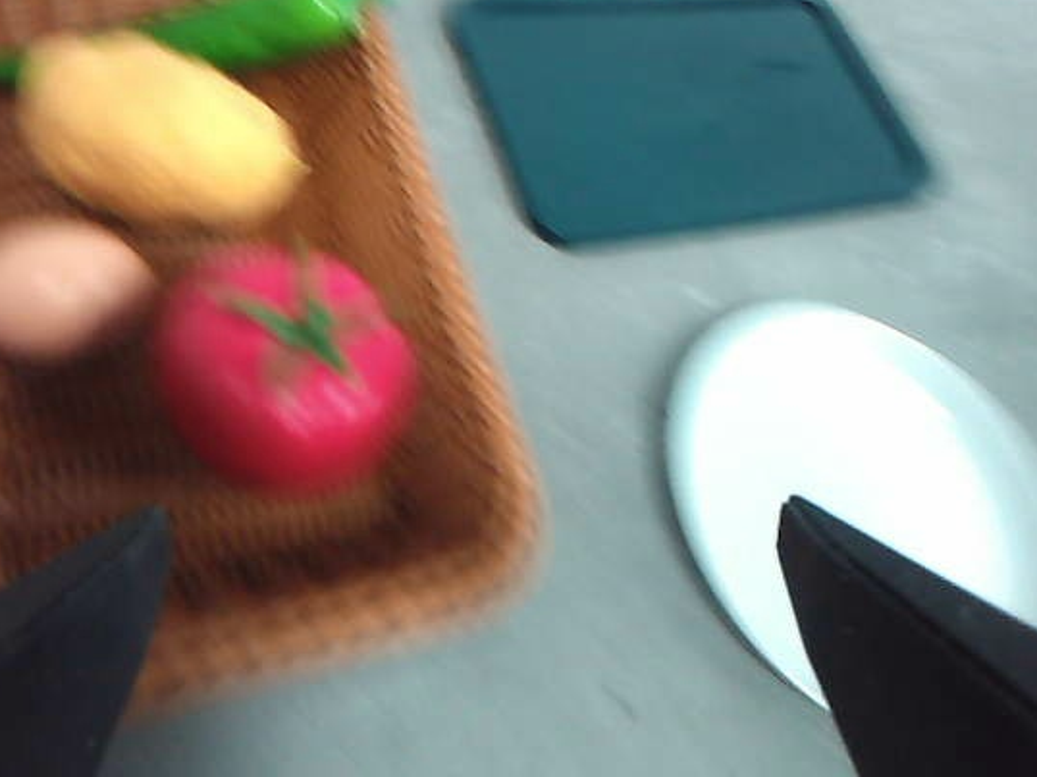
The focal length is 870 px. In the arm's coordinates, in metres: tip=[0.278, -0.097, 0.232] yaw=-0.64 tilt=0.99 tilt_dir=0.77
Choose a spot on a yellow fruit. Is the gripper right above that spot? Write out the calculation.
Yellow fruit: pixel (157, 132)
Spot straight below the gripper: (336, 759)
Gap right in the picture ≈ -0.089 m
Gap up in the picture ≈ 0.185 m
Picture right, in the arm's axes = (cos(yaw), sin(yaw)) = (cos(-0.64), sin(-0.64)) = (0.802, -0.597)
Picture up, in the arm's axes = (-sin(yaw), cos(yaw)) = (0.597, 0.802)
Move = gap right × picture right + gap up × picture up = -0.089 × (0.802, -0.597) + 0.185 × (0.597, 0.802) = (0.039, 0.202) m
Goal = tip + move = (0.278, -0.097) + (0.039, 0.202) = (0.317, 0.105) m
Distance to move = √(0.039² + 0.202²) = 0.206 m
Lined up (within 0.02 m)? 0.206 ≥ 0.02, so no
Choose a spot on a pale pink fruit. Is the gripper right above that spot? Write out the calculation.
Pale pink fruit: pixel (45, 288)
Spot straight below the gripper: (336, 759)
Gap right in the picture ≈ -0.115 m
Gap up in the picture ≈ 0.129 m
Picture right, in the arm's axes = (cos(yaw), sin(yaw)) = (cos(-0.64), sin(-0.64)) = (0.802, -0.597)
Picture up, in the arm's axes = (-sin(yaw), cos(yaw)) = (0.597, 0.802)
Move = gap right × picture right + gap up × picture up = -0.115 × (0.802, -0.597) + 0.129 × (0.597, 0.802) = (-0.015, 0.172) m
Goal = tip + move = (0.278, -0.097) + (-0.015, 0.172) = (0.263, 0.075) m
Distance to move = √((-0.015)² + 0.172²) = 0.173 m
Lined up (within 0.02 m)? 0.173 ≥ 0.02, so no
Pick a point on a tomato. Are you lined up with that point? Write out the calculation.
Tomato: pixel (286, 365)
Spot straight below the gripper: (336, 759)
Gap right in the picture ≈ -0.033 m
Gap up in the picture ≈ 0.095 m
Picture right, in the arm's axes = (cos(yaw), sin(yaw)) = (cos(-0.64), sin(-0.64)) = (0.802, -0.597)
Picture up, in the arm's axes = (-sin(yaw), cos(yaw)) = (0.597, 0.802)
Move = gap right × picture right + gap up × picture up = -0.033 × (0.802, -0.597) + 0.095 × (0.597, 0.802) = (0.030, 0.096) m
Goal = tip + move = (0.278, -0.097) + (0.030, 0.096) = (0.308, -0.001) m
Distance to move = √(0.030² + 0.096²) = 0.101 m
Lined up (within 0.02 m)? 0.101 ≥ 0.02, so no
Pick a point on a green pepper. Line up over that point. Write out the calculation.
Green pepper: pixel (241, 24)
Spot straight below the gripper: (336, 759)
Gap right in the picture ≈ -0.070 m
Gap up in the picture ≈ 0.256 m
Picture right, in the arm's axes = (cos(yaw), sin(yaw)) = (cos(-0.64), sin(-0.64)) = (0.802, -0.597)
Picture up, in the arm's axes = (-sin(yaw), cos(yaw)) = (0.597, 0.802)
Move = gap right × picture right + gap up × picture up = -0.070 × (0.802, -0.597) + 0.256 × (0.597, 0.802) = (0.097, 0.247) m
Goal = tip + move = (0.278, -0.097) + (0.097, 0.247) = (0.375, 0.150) m
Distance to move = √(0.097² + 0.247²) = 0.265 m
Already lined up (within 0.02 m)? 0.265 ≥ 0.02, so no
